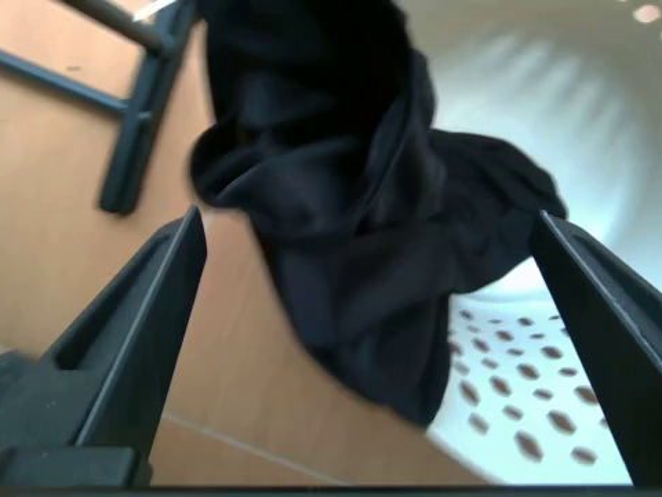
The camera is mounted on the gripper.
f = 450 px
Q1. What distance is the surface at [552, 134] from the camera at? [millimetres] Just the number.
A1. 492

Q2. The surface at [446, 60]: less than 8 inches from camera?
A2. no

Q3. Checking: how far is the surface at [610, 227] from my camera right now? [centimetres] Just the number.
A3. 48.5

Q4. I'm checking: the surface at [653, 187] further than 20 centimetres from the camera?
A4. yes

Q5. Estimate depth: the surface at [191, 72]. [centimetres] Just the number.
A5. 46.3

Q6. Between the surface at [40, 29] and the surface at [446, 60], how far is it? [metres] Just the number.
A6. 0.429

